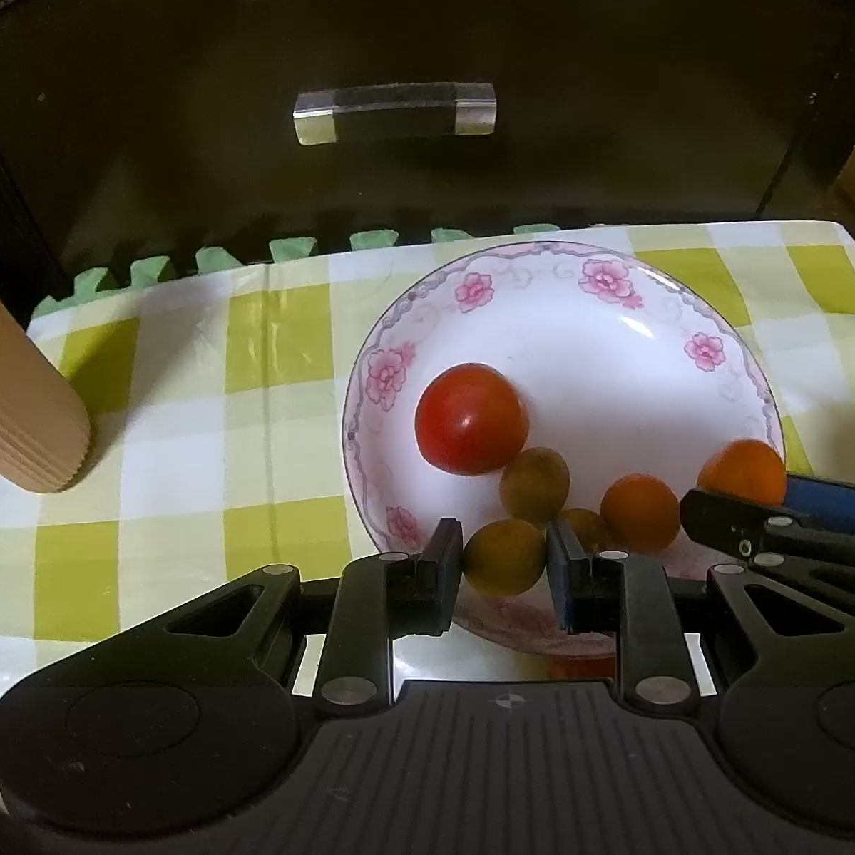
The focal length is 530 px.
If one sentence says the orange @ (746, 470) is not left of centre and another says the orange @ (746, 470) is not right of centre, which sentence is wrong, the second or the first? the second
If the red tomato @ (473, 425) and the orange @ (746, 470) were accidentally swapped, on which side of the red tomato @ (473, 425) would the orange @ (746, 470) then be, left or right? left
